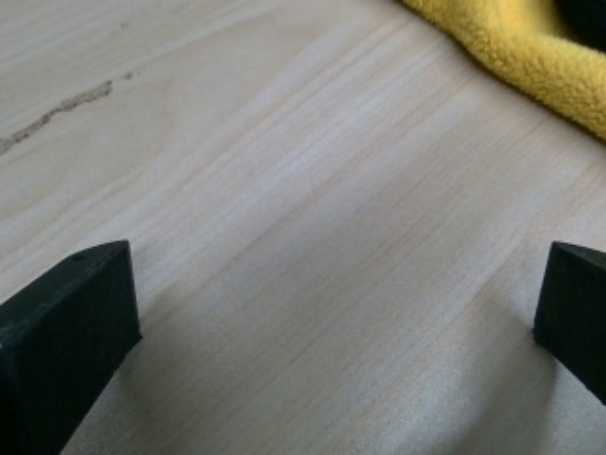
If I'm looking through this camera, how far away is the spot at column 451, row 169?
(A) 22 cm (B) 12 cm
(B)
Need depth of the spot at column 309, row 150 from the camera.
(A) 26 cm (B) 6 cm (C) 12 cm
(C)
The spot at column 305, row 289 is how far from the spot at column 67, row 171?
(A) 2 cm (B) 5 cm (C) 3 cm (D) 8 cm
(D)
